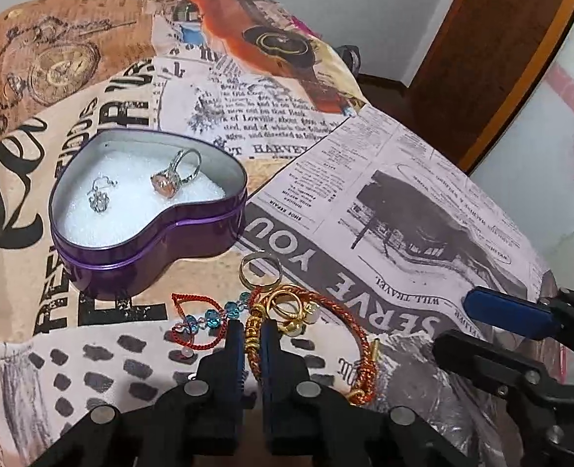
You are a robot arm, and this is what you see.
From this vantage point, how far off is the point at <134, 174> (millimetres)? 149
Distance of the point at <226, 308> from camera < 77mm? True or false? false
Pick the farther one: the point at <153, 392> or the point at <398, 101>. point at <398, 101>
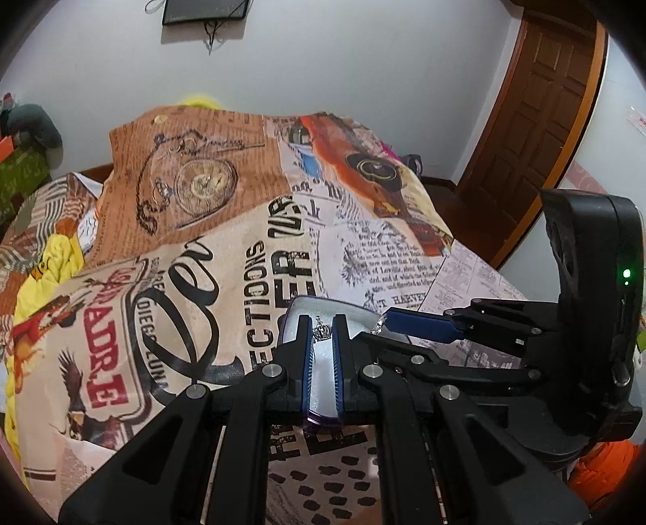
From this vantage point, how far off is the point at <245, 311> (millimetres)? 199
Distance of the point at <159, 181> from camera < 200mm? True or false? false
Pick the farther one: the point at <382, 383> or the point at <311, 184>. point at <311, 184>
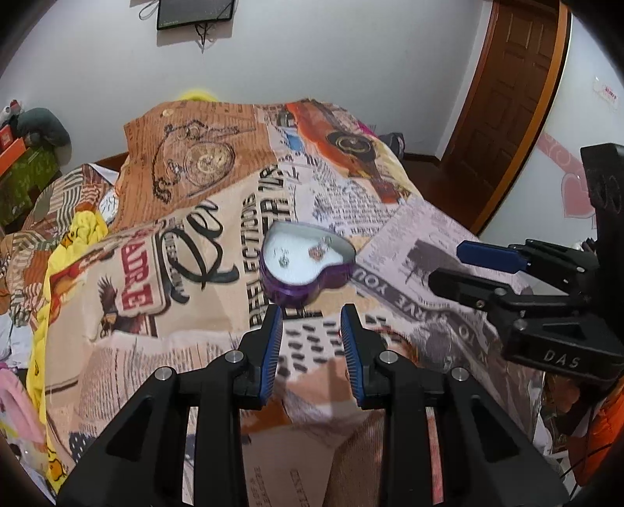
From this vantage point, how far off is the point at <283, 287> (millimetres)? 205
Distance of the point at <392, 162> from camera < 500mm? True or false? false
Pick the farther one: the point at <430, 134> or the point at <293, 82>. point at <430, 134>
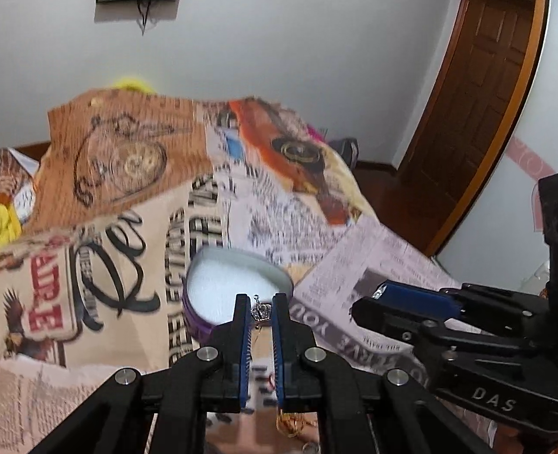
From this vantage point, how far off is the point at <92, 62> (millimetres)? 875
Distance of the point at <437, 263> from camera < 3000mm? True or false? true
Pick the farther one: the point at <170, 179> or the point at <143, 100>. point at <143, 100>
